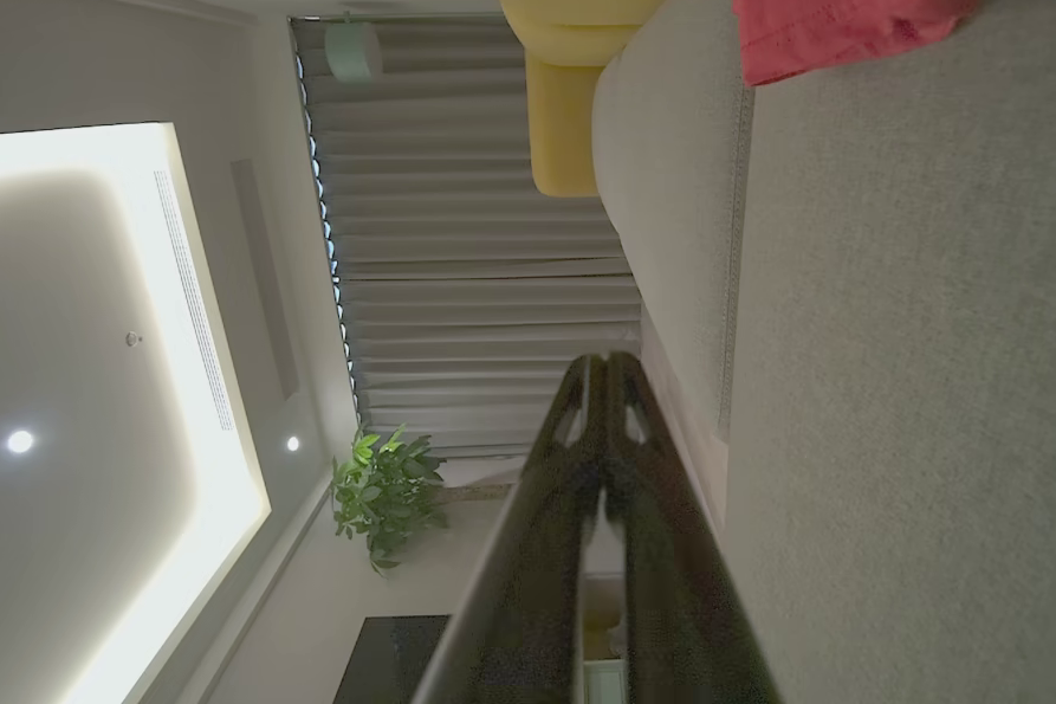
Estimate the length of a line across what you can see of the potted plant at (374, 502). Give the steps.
Physical size ~ 58.7 cm
Endpoints: (332, 507), (435, 495)
Apparent size = sqrt((435 - 332)**2 + (507 - 495)**2) = 104 px
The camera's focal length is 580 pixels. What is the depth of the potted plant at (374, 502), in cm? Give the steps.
Depth = focal length * physical size / apparent size = 580 * 58.7 / 104 = 327.4 cm
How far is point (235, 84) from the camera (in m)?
3.16
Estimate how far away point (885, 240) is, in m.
0.20
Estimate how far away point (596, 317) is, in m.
3.91
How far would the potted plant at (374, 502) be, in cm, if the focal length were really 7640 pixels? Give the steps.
Depth = focal length * physical size / apparent size = 7640 * 58.7 / 104 = 4312.2 cm
